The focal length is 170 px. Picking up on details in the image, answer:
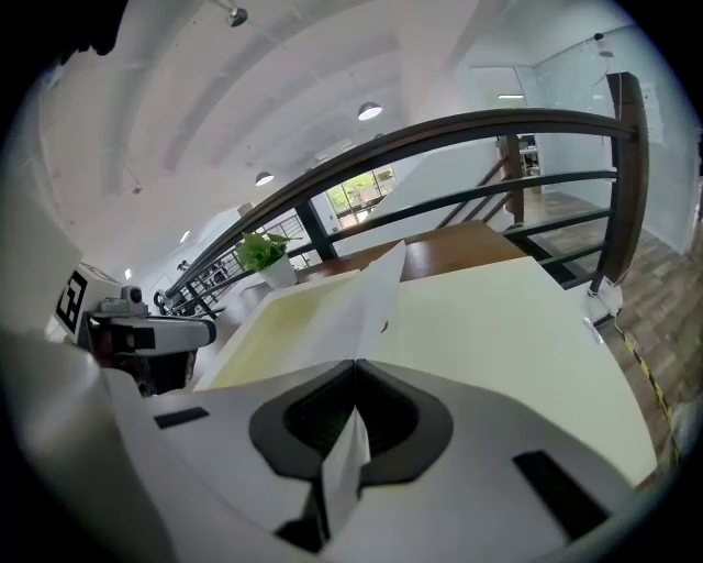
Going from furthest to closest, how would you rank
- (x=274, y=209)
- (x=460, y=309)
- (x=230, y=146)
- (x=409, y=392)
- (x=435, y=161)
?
(x=230, y=146) > (x=435, y=161) > (x=274, y=209) > (x=460, y=309) > (x=409, y=392)

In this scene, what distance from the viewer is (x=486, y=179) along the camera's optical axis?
1.388m

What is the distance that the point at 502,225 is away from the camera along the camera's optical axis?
1.589m

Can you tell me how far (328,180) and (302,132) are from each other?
16.767ft

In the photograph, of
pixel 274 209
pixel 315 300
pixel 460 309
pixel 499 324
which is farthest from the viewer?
pixel 274 209

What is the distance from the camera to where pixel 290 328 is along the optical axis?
306 mm

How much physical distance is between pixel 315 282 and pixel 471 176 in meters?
2.117

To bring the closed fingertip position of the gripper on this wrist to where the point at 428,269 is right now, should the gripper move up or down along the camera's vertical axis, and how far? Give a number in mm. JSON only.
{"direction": "up", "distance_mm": 71}

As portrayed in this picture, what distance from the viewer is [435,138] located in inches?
13.33

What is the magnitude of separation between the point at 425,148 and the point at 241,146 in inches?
203.00

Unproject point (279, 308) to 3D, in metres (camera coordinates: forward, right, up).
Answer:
(0.317, -0.152, -0.058)

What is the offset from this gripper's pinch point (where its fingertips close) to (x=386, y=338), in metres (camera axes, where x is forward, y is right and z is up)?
(0.106, 0.049, -0.025)

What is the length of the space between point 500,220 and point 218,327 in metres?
2.669

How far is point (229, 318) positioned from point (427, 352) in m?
0.662

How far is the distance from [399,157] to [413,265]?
319 mm

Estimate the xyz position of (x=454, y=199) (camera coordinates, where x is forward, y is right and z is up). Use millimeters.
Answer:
(445, 310, 250)

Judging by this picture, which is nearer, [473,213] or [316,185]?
[316,185]

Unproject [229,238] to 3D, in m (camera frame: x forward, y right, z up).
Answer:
(0.653, -0.584, 0.193)

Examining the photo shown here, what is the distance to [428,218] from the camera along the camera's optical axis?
1.780 m

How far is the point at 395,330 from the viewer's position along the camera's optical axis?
21.7cm

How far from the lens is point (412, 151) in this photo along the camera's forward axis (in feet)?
1.240

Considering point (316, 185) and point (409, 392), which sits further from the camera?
point (316, 185)

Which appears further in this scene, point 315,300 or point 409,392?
point 315,300

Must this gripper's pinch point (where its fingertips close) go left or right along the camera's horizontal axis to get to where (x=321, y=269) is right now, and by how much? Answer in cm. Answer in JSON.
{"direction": "left", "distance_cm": 10.0}

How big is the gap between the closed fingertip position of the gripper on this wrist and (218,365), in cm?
24.8

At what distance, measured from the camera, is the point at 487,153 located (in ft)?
4.154

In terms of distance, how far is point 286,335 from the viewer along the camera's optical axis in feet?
0.962
